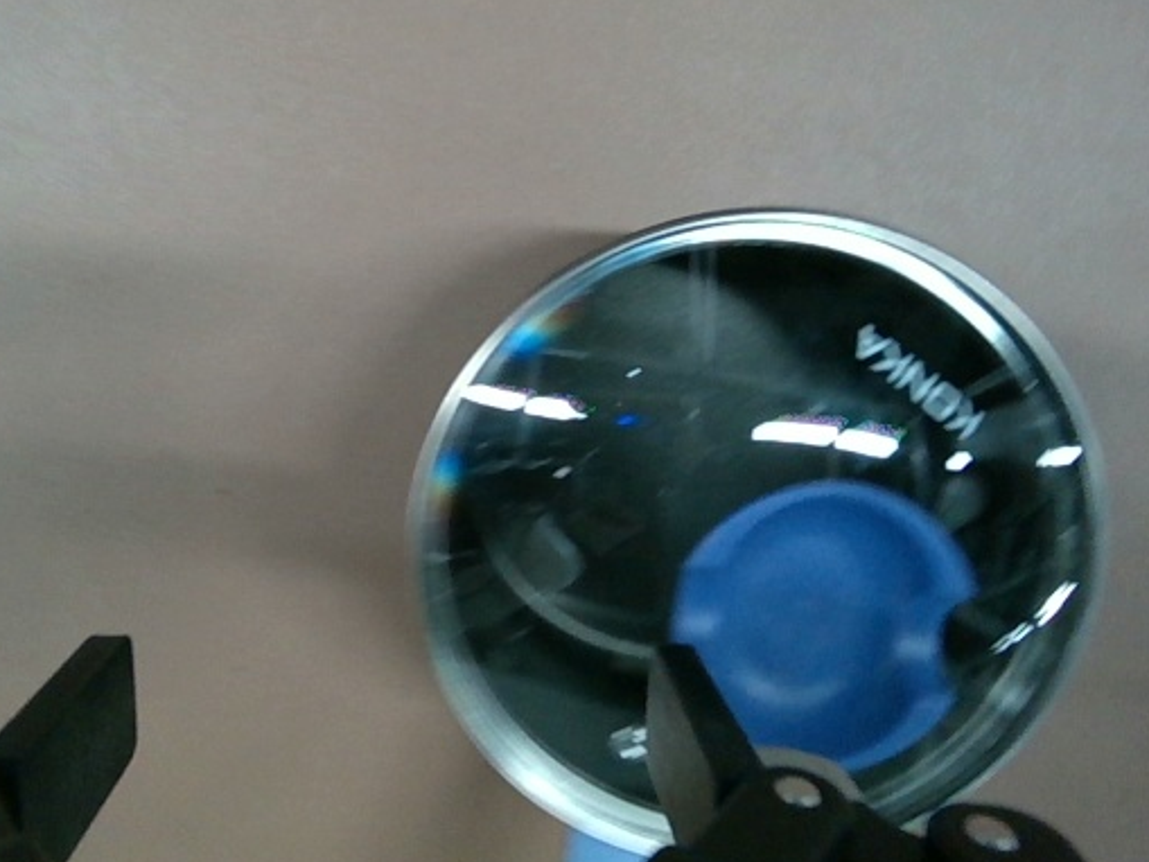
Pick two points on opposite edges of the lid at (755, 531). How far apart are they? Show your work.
True span ≈ 17.0 cm
Edges: (424, 605), (1096, 456)
Apparent span = √((1096 - 424)² + (605 - 456)²) = 688 px
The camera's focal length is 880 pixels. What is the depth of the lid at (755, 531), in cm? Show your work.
Distance = focal length × true span / apparent span = 880 × 17.0 / 688 = 21.7 cm
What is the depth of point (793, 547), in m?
0.20
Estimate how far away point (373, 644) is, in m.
0.33
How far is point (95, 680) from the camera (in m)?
0.14
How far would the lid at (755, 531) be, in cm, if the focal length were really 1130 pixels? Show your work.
Distance = focal length × true span / apparent span = 1130 × 17.0 / 688 = 27.9 cm
